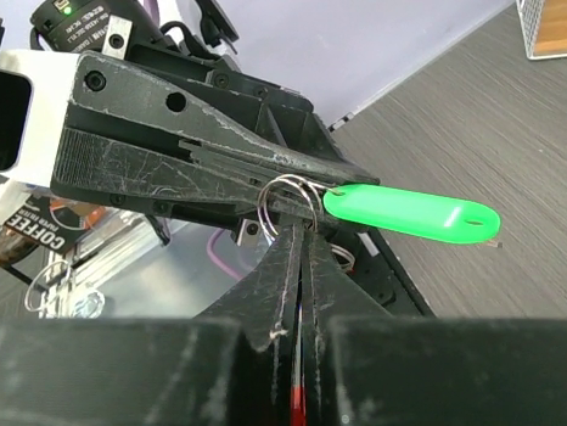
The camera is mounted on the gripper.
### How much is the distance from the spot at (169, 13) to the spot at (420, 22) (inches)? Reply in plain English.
Taking depth into account, the spot at (169, 13) and the spot at (420, 22) are 20.4 in apart.

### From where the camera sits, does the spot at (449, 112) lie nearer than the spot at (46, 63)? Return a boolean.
false

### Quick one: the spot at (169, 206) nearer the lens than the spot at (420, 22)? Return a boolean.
true

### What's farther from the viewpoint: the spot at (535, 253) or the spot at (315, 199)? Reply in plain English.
Checking the spot at (535, 253) against the spot at (315, 199), the farther from the camera turns out to be the spot at (535, 253).

